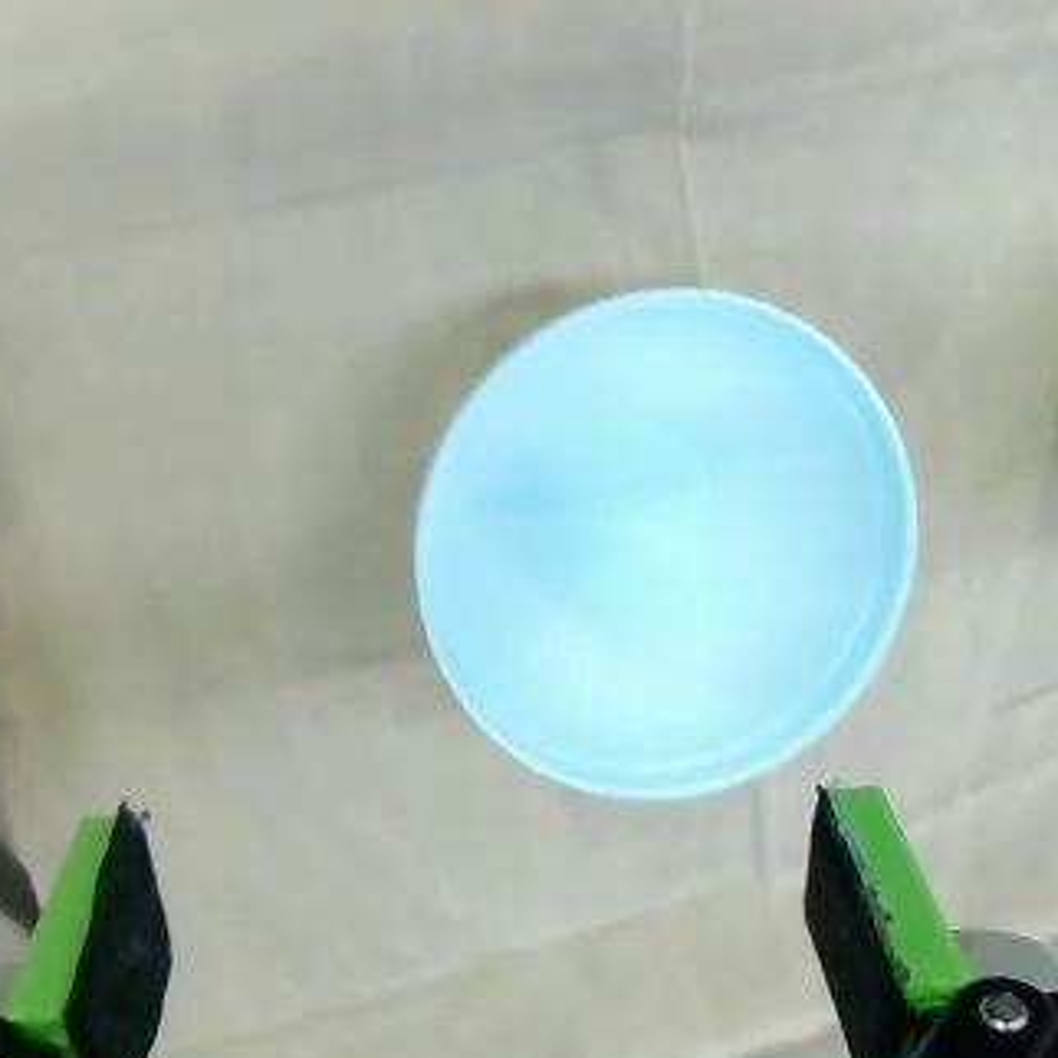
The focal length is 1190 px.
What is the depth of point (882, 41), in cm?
29.4
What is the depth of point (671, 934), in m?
0.33
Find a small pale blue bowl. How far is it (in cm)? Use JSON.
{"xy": [668, 530], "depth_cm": 29.7}
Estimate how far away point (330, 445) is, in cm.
28.7
